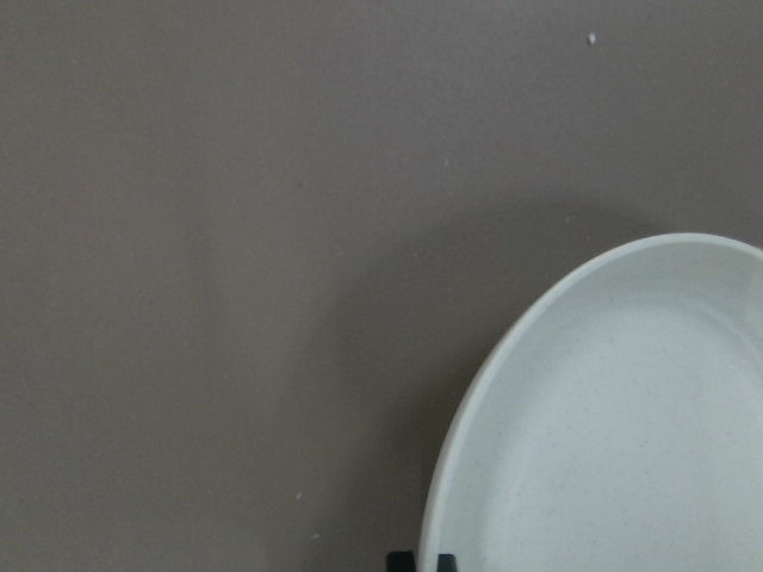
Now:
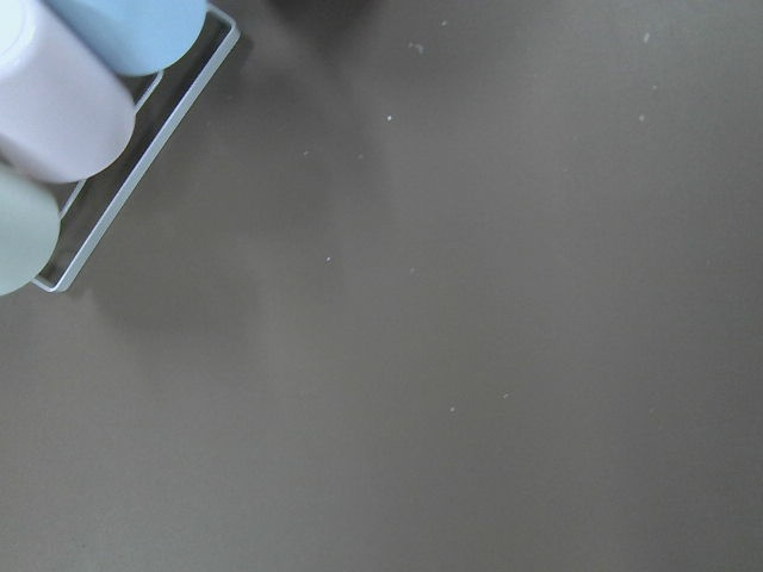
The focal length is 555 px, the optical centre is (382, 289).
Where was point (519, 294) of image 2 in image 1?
out of view
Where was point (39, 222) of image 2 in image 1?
out of view
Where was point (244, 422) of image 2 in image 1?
out of view
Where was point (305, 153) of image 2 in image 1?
out of view
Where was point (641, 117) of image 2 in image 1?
out of view
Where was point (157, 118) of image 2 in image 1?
out of view
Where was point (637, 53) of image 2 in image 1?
out of view
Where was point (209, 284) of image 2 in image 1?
out of view
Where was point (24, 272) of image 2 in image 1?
out of view
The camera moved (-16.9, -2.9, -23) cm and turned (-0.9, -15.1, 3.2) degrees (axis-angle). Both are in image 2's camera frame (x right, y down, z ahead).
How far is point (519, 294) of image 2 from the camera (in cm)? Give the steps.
Match in image 1: out of view, so can't triangulate
Estimated depth ≈ 39.7 cm
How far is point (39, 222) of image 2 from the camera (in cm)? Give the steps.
Match in image 1: out of view, so can't triangulate
Estimated depth ≈ 30.0 cm
